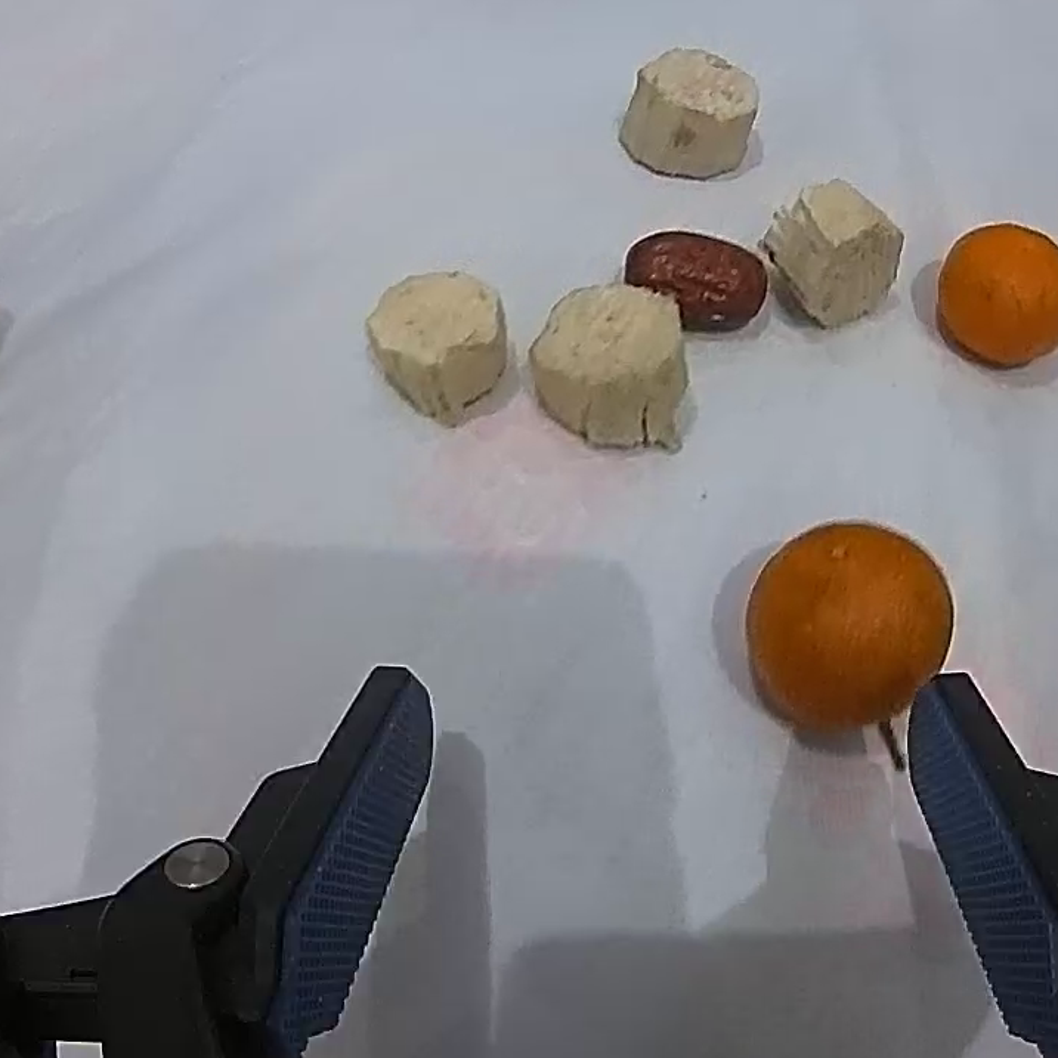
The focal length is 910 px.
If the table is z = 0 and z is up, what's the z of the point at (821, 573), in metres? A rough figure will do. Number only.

0.03

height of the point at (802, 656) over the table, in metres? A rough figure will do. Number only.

0.02

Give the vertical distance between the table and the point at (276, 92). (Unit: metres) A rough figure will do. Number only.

0.00

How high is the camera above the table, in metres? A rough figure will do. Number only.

0.14

